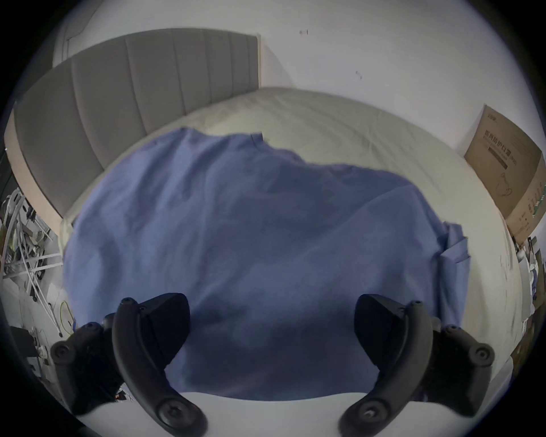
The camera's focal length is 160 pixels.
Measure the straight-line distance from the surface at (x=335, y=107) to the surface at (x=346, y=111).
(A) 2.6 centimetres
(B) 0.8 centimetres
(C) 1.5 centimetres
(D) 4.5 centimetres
(D) 4.5 centimetres
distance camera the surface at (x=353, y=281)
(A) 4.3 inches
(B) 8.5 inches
(A) 4.3 inches
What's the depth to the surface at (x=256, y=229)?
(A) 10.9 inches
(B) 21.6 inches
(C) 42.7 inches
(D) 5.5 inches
(D) 5.5 inches
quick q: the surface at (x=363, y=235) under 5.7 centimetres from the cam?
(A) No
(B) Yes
(A) No
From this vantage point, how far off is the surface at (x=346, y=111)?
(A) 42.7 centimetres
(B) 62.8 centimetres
(A) 42.7 centimetres
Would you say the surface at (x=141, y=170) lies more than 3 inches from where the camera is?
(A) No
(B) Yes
(B) Yes
